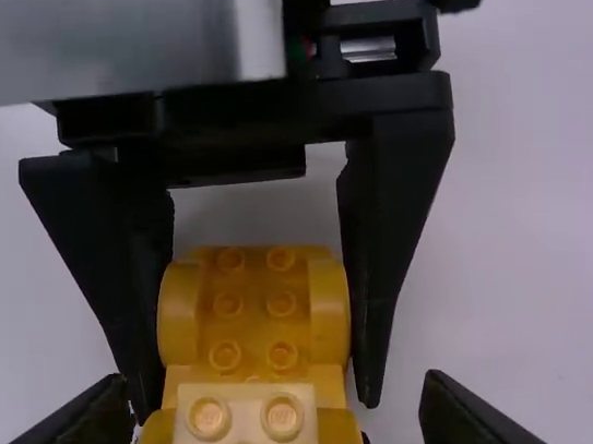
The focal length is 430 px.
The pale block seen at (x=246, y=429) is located 1.1 cm from the end effector's fingertips.
